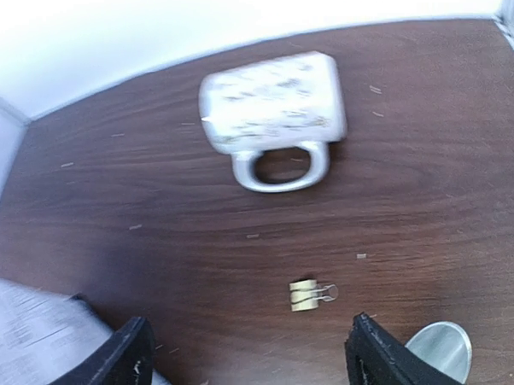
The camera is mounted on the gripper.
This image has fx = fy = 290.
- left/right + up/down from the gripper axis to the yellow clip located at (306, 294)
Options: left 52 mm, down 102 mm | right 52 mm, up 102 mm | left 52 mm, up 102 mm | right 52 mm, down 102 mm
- right 52 mm, down 102 mm
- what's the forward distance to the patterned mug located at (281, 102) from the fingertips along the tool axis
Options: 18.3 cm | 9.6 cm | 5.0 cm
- 18.3 cm
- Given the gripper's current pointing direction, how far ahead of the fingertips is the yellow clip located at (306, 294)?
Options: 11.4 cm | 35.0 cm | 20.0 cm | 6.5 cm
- 11.4 cm
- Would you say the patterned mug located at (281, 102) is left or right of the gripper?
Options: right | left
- right
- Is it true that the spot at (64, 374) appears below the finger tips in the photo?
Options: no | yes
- yes
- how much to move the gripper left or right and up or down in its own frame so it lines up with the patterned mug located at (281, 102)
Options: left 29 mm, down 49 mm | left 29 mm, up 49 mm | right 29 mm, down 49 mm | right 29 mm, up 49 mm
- right 29 mm, up 49 mm
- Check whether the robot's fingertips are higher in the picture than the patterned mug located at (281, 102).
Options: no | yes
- no
